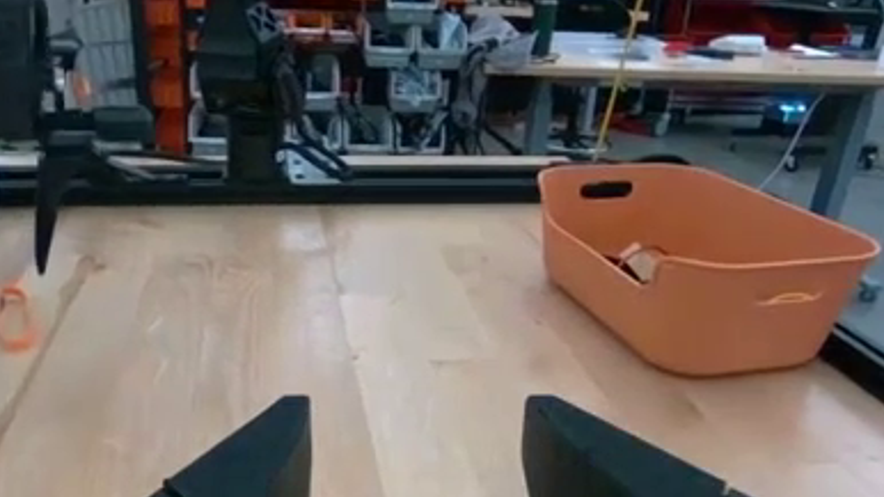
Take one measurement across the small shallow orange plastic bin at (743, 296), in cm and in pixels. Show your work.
True size ≈ 20.2 cm
Edge pixels: (543, 211), (830, 328)
Apparent size = √((830 - 543)² + (328 - 211)²) = 310 px
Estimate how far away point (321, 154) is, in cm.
75.4
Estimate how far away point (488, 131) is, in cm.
252.3
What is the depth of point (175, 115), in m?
2.413
